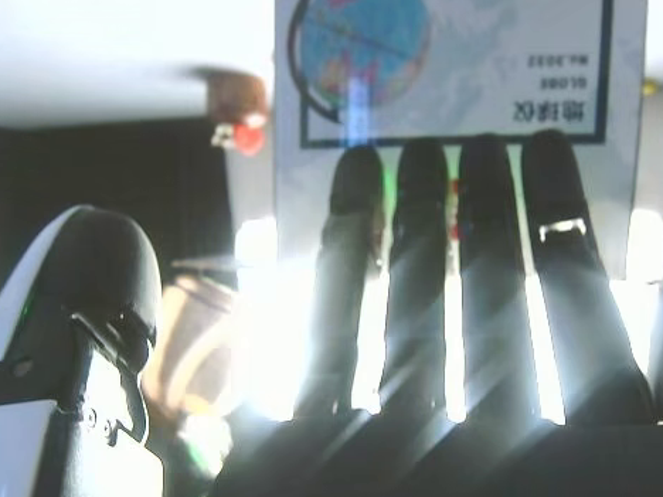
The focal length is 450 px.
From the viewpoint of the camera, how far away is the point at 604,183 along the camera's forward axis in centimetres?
16.7

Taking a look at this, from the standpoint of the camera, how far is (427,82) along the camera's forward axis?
0.177 metres

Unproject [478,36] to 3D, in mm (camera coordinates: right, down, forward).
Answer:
(56, -81, 173)

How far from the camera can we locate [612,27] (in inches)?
6.42

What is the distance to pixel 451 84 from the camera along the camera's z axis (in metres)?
0.176

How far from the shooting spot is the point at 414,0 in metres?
0.176

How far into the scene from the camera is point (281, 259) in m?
0.193

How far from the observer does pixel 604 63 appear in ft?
0.539

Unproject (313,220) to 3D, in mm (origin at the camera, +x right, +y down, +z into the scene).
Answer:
(-7, -11, 188)

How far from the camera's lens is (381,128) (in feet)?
0.597

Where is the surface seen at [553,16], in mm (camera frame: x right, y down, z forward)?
(83, -87, 167)

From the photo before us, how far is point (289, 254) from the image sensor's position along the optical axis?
19.1 cm
